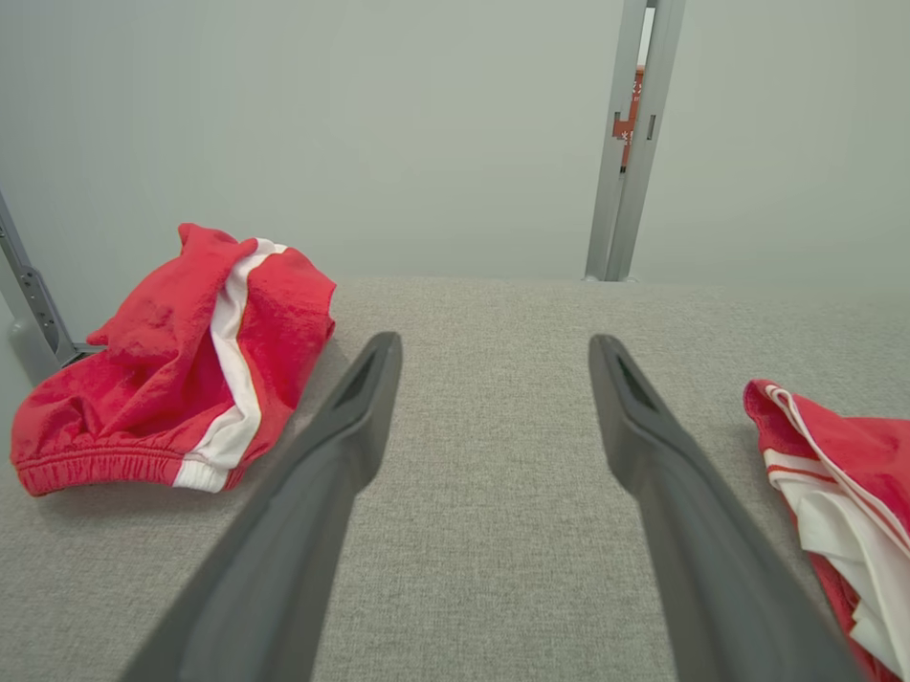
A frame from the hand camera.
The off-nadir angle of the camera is 54°.
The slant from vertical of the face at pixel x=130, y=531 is 90°.
